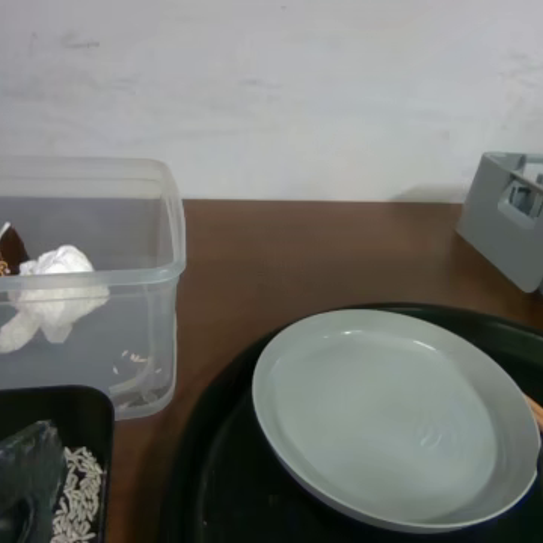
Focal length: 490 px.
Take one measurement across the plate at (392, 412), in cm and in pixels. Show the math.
True size ≈ 18.6 cm
Opposite edges: (258, 361), (531, 482)
Size in pixels = √((531 − 258)² + (482 − 361)²) = 299 px
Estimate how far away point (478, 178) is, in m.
0.607
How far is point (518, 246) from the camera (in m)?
0.539
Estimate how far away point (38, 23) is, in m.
0.495
